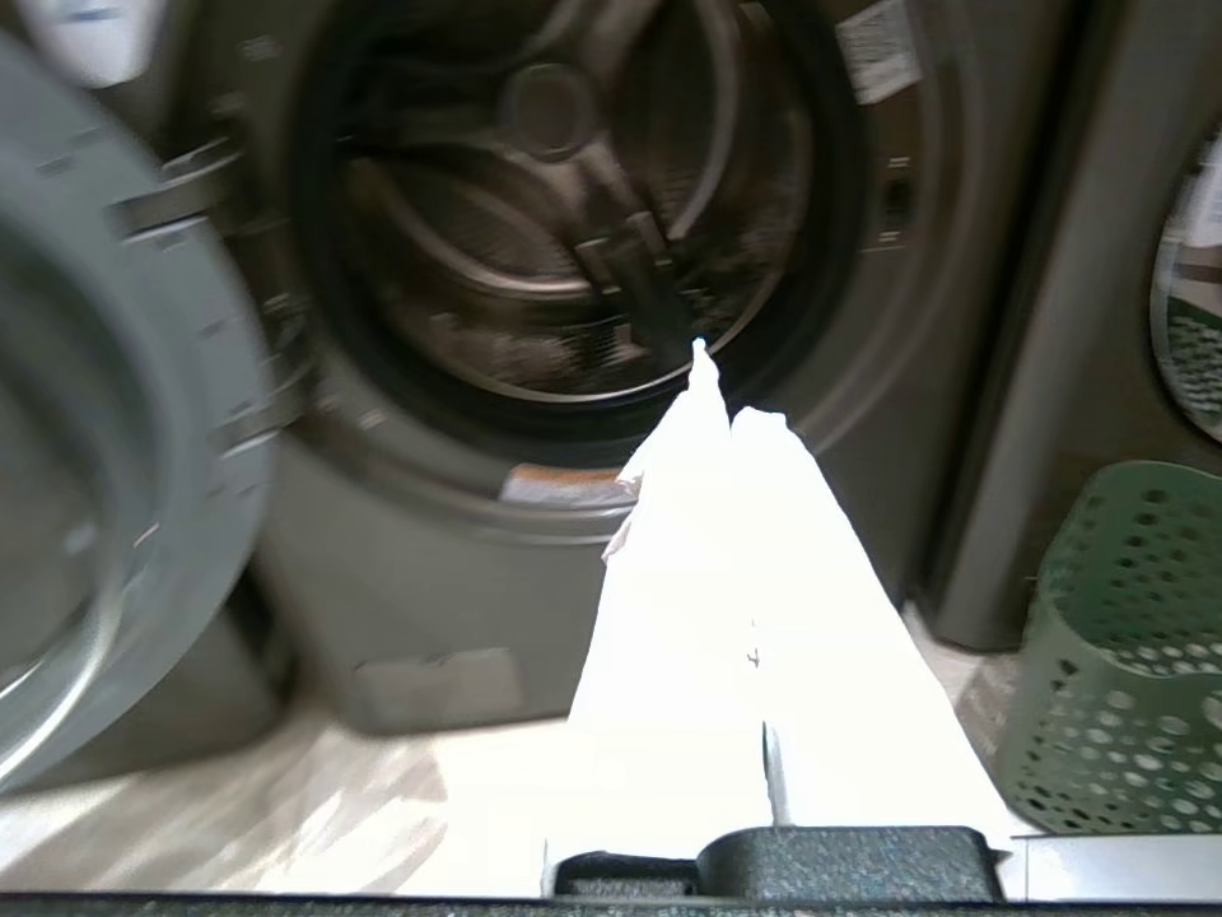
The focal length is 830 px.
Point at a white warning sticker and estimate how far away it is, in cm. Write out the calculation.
Location: (886, 61)
Opposite edges: (845, 61), (913, 41)
Size in the image = √((913 − 845)² + (61 − 41)²) = 71 px
Actual size ≈ 4.8 cm
Distance = focal length × actual size / size in the image = 830 × 4.8 / 71 = 56.1 cm
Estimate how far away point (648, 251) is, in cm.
112.0
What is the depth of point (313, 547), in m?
0.75
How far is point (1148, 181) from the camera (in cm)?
62.4
